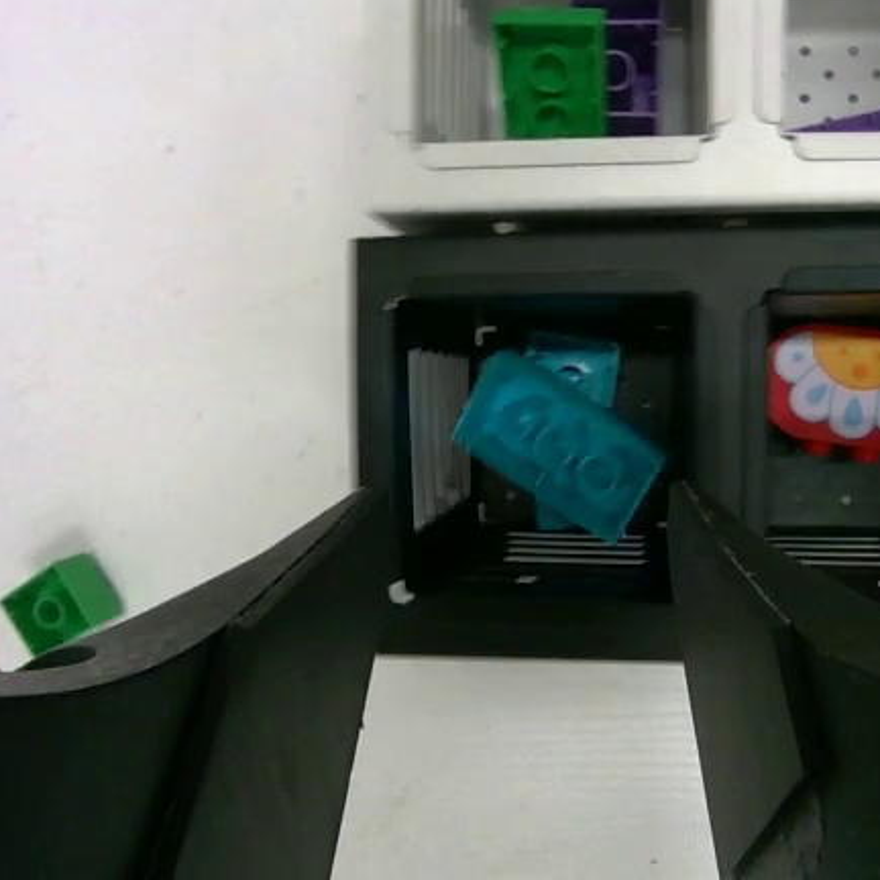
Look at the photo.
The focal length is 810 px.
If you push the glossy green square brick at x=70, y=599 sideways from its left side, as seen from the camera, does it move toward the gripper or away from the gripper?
Toward the gripper
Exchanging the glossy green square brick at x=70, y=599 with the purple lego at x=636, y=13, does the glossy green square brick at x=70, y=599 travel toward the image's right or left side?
Right
